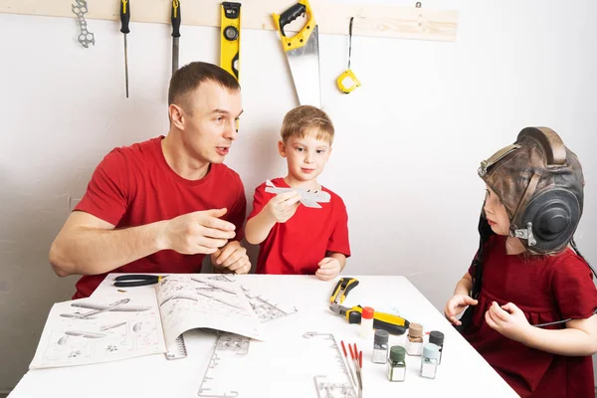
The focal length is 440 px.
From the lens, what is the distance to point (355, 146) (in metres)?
1.94

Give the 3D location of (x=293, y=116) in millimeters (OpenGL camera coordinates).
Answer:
(-20, 306, -1646)

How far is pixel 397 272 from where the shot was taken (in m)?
2.09

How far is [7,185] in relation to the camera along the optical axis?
1.80 m

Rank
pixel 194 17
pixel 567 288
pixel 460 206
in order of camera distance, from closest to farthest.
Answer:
pixel 567 288
pixel 194 17
pixel 460 206

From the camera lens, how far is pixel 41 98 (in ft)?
5.74

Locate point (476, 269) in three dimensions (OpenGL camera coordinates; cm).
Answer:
(60, -24, -149)

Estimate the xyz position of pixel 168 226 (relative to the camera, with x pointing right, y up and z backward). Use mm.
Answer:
(-359, -76, -1222)

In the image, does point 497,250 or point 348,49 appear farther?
point 348,49

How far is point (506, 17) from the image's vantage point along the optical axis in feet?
6.28

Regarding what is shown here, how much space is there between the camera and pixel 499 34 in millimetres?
1928

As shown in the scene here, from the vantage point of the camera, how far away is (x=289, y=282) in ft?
4.47

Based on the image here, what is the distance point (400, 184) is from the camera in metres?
2.01

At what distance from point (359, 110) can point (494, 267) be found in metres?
0.86

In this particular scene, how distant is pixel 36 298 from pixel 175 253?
0.75 meters

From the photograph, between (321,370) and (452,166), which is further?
(452,166)

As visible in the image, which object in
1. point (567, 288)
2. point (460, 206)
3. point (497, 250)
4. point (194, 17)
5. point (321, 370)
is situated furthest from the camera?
point (460, 206)

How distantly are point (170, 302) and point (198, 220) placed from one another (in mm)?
221

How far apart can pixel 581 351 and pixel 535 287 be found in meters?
0.20

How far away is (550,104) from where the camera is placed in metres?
2.00

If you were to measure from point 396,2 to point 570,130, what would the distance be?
39.3 inches

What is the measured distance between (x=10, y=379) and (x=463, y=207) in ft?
7.09
